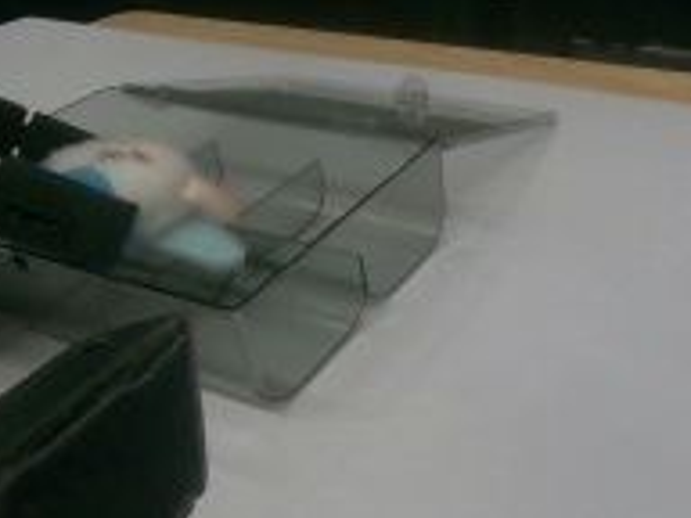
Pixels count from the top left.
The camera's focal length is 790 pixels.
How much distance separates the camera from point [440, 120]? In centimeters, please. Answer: 42.9 cm, roughly.
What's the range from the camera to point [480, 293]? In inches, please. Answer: The depth is 11.6 in.
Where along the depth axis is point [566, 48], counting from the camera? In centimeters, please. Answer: About 184.7 cm from the camera.
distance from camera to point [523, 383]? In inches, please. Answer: Around 9.8 in.
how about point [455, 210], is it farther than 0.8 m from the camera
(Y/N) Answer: N
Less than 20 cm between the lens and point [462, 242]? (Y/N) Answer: N
